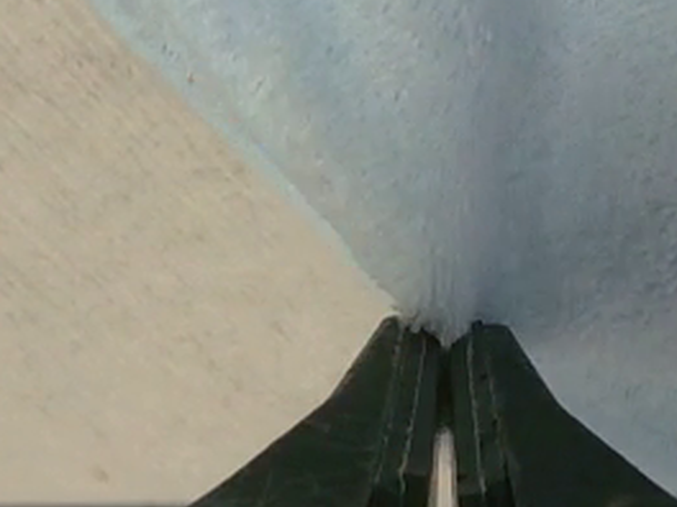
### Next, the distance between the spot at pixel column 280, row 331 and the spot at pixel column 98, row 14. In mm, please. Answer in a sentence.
The estimated distance from the spot at pixel column 98, row 14 to the spot at pixel column 280, row 331 is 71 millimetres.

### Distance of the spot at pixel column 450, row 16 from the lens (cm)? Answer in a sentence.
From where the picture was taken, the spot at pixel column 450, row 16 is about 14.1 centimetres away.

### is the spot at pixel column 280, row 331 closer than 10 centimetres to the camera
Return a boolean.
false

